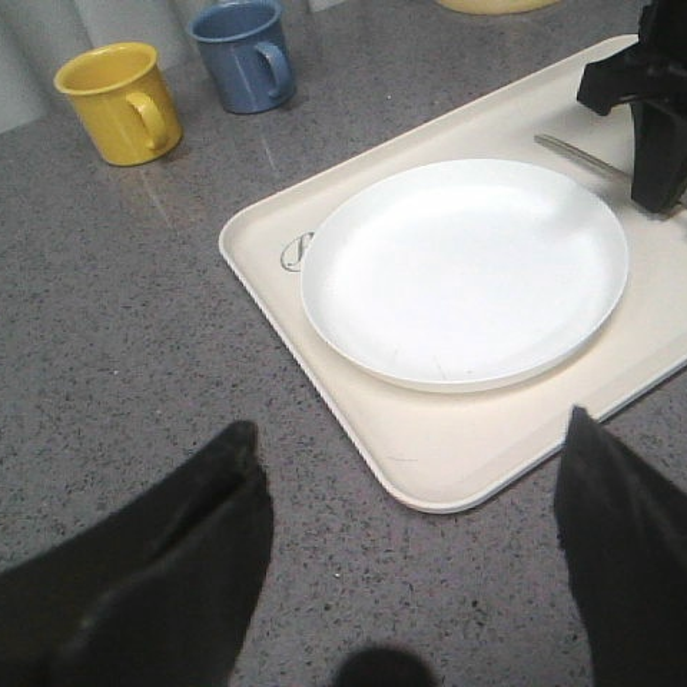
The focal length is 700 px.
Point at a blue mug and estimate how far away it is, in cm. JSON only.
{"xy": [238, 35], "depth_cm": 57.7}
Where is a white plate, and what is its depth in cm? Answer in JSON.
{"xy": [461, 275], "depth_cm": 40.8}
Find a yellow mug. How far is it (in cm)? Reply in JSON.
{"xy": [113, 86], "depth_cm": 49.9}
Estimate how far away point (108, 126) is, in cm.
52.2
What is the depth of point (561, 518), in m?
0.114
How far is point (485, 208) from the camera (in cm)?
44.7
